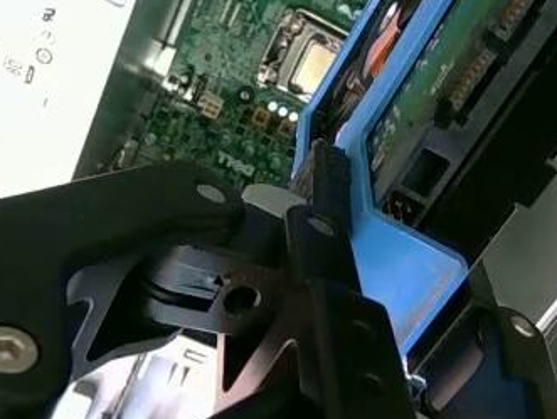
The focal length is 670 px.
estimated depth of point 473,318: 0.125 m.
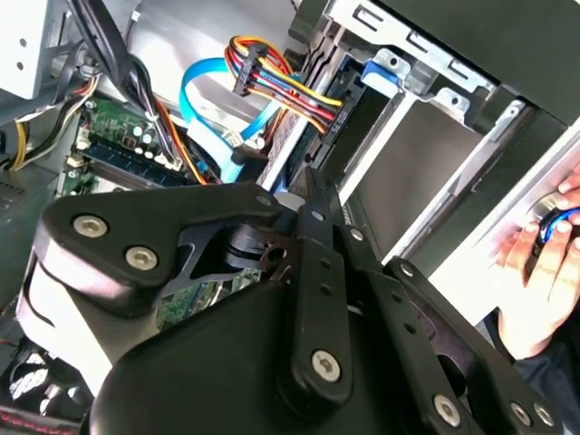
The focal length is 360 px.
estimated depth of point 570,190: 0.357 m.
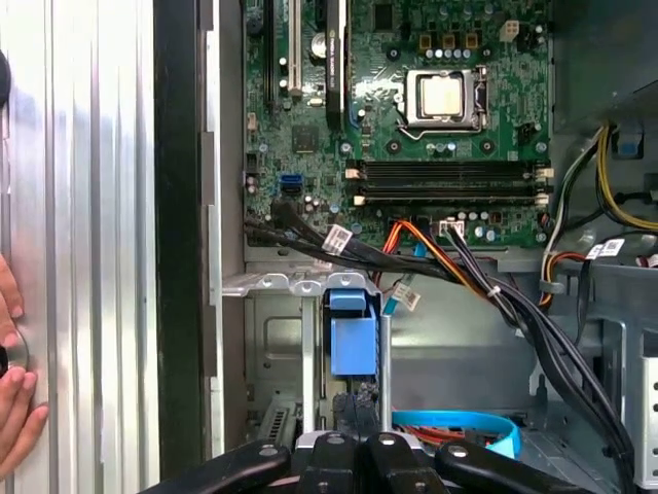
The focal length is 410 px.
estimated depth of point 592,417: 0.219 m.
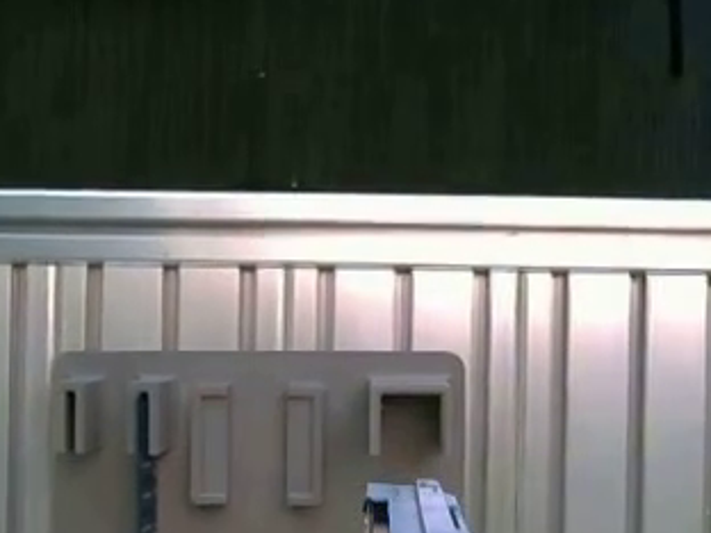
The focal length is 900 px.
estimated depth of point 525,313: 0.458 m.
